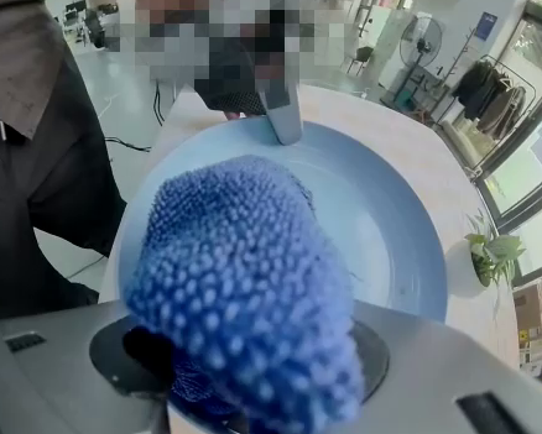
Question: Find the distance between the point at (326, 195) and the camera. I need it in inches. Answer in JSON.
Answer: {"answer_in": 7.4}

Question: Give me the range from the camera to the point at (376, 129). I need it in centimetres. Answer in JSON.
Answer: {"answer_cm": 29.4}

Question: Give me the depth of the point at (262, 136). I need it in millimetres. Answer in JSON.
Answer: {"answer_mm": 178}

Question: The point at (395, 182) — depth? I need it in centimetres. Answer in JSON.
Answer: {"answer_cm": 17.9}

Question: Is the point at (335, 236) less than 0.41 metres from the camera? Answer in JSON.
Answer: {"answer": true}

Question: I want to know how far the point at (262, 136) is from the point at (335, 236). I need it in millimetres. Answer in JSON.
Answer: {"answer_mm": 120}

